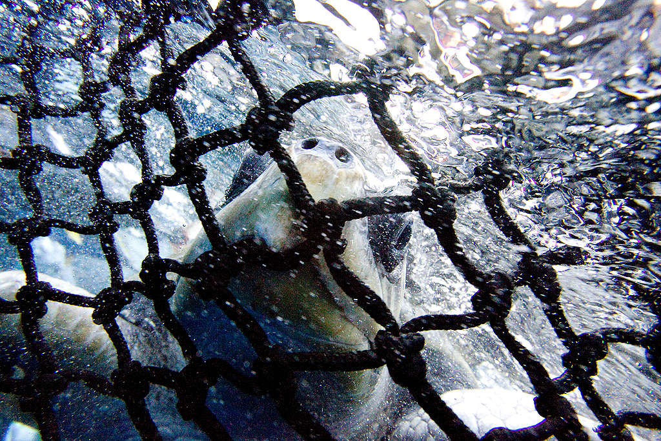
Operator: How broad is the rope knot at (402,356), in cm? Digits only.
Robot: 2.2
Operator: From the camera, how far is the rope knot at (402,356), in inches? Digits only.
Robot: 6.8
